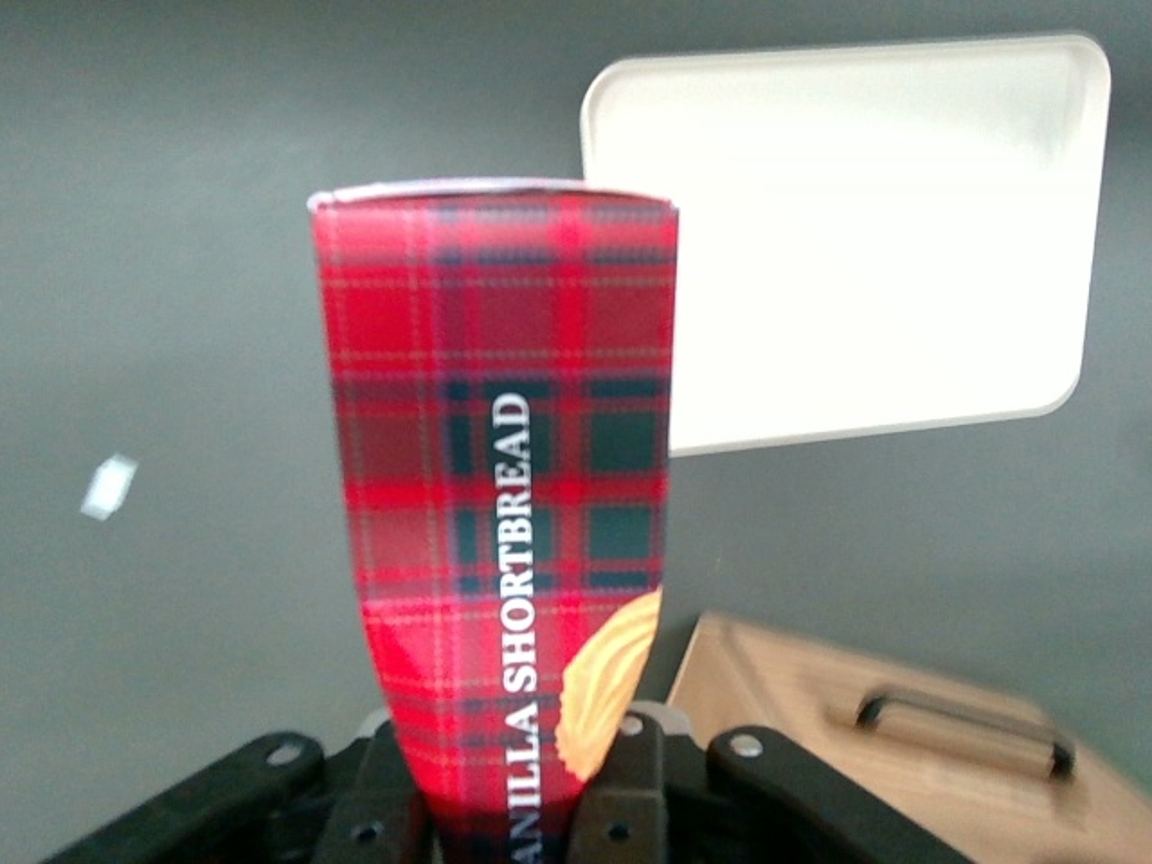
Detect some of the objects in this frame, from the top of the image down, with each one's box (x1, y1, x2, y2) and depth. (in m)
1. white rectangular tray: [581, 34, 1111, 454], 0.506 m
2. small white paper piece: [79, 454, 139, 522], 0.486 m

